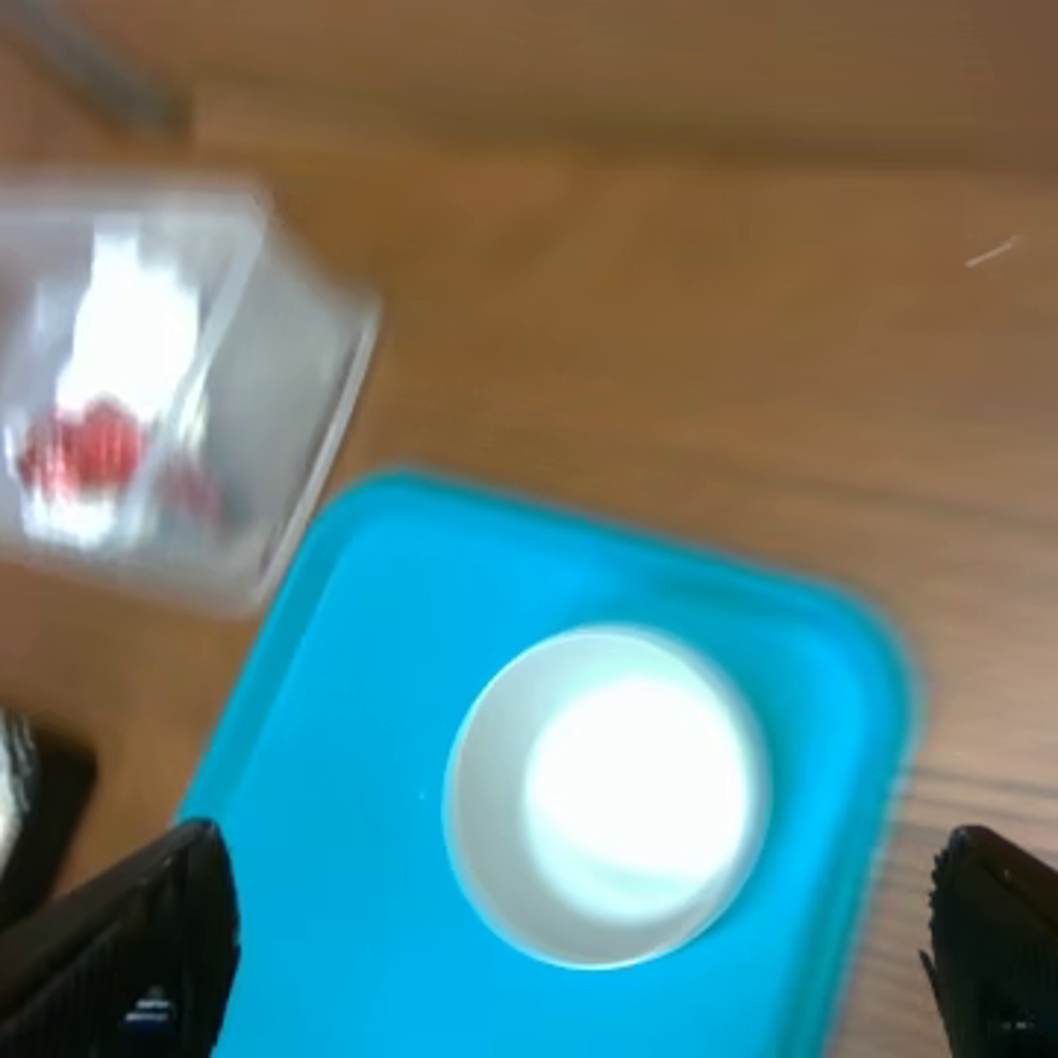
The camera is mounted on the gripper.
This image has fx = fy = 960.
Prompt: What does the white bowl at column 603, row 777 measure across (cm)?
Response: Just about 12 centimetres.

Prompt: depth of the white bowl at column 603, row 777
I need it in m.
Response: Depth: 0.38 metres.

